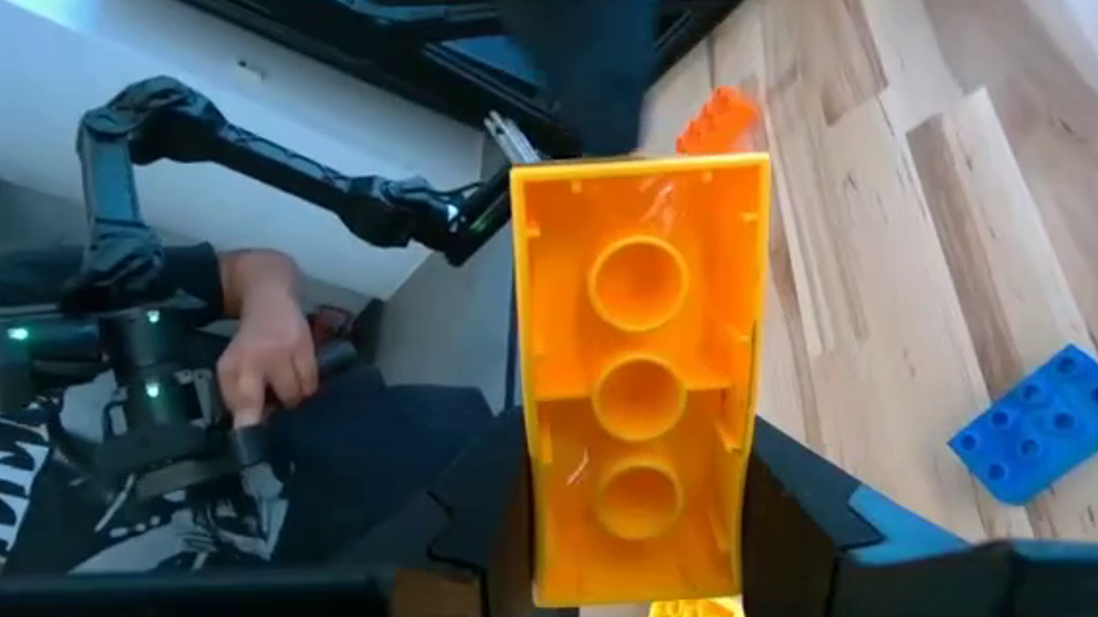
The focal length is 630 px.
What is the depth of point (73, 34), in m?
2.40
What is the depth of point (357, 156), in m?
2.87
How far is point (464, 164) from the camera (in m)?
3.21
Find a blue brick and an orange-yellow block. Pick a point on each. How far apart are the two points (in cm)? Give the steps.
Blue brick: at (1071, 407), depth ≈ 24.7 cm
Orange-yellow block: at (639, 230), depth ≈ 8.6 cm
Offset in the image plane ≈ 19.6 cm
Depth offset = 24.7 - 8.6 = 16.1 cm
Straight-line distance = sqrt(offset in the image plane^2 + depth offset^2) = sqrt(19.6^2 + 16.1^2) = 25.4 cm
